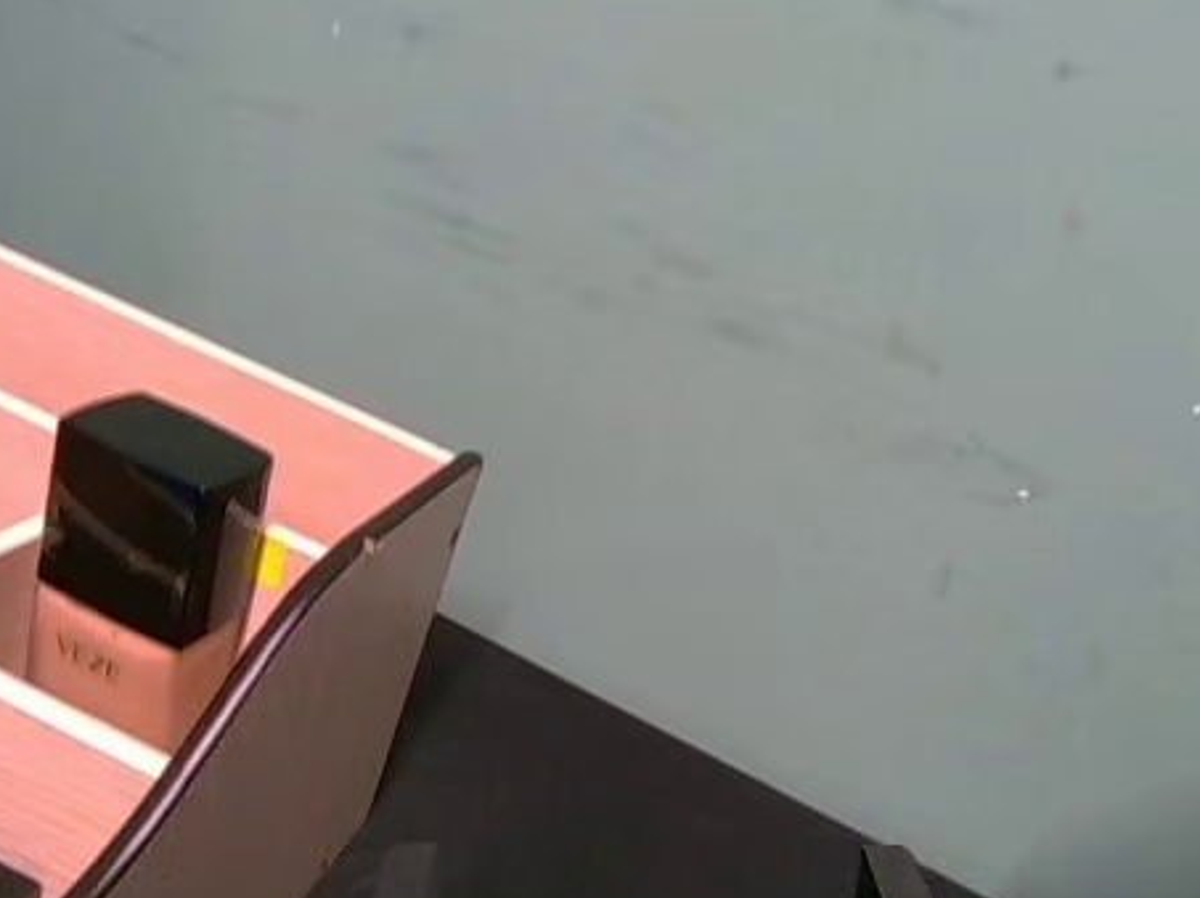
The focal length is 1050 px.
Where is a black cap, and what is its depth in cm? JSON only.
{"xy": [157, 494], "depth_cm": 20.7}
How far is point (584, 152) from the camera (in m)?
0.392
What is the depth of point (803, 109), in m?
0.361
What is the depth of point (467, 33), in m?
0.390
